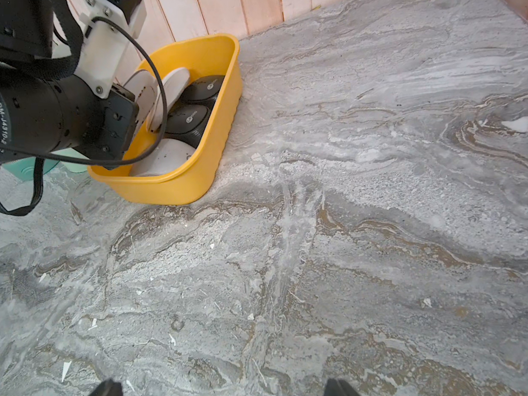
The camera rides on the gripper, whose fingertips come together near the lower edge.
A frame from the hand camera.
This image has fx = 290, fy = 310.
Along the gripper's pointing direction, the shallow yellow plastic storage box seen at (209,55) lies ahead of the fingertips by 42.3 cm.
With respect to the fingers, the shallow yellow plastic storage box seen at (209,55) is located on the left.
